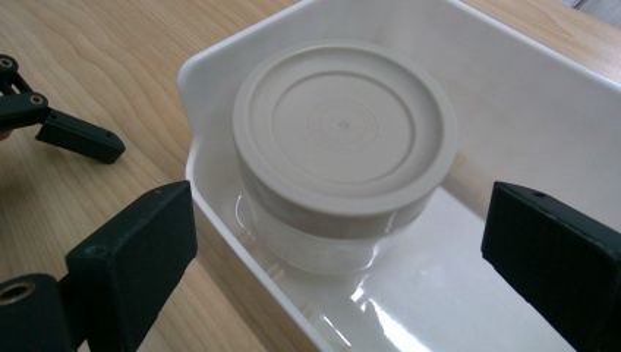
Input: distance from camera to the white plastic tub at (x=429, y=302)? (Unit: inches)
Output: 7 in
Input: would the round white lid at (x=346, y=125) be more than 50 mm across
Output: Yes
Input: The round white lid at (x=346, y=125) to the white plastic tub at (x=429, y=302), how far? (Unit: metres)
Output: 0.11 m
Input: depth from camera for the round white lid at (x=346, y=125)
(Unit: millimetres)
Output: 116 mm
